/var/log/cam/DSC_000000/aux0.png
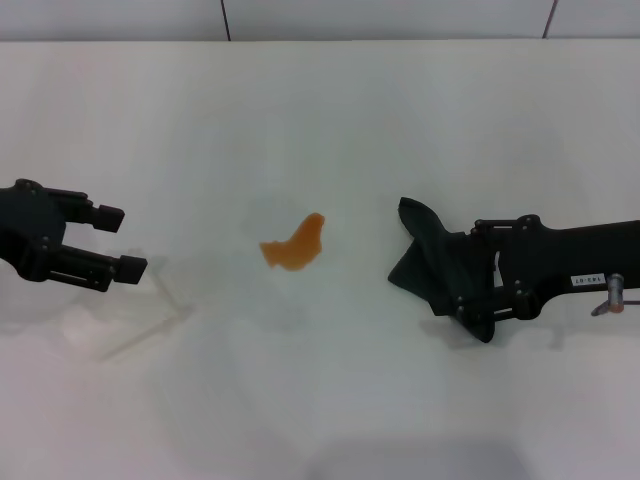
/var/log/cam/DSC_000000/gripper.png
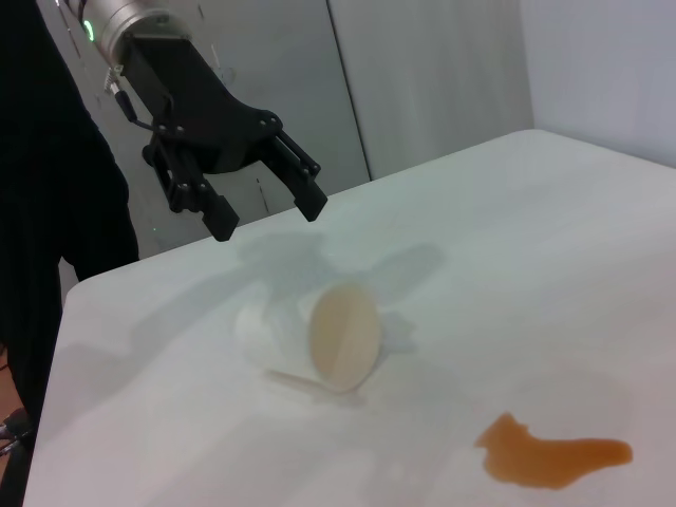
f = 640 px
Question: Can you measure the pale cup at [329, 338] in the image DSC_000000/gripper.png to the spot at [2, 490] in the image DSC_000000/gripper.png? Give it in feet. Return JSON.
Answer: {"answer_ft": 4.5}

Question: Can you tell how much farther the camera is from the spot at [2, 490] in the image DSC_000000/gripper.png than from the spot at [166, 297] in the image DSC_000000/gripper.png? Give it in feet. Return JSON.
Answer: {"answer_ft": 2.9}

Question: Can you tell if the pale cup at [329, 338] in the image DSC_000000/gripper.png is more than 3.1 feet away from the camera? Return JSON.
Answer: {"answer": false}

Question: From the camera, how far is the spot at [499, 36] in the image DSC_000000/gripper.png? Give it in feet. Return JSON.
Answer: {"answer_ft": 3.7}

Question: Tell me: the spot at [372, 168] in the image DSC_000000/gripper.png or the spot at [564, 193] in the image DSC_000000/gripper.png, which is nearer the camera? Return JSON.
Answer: {"answer": "spot at [564, 193] in the image DSC_000000/gripper.png"}

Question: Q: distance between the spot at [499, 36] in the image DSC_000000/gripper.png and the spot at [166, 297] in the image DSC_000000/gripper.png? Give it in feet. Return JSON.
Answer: {"answer_ft": 2.6}

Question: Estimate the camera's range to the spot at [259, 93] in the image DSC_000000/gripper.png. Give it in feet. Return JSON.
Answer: {"answer_ft": 6.6}

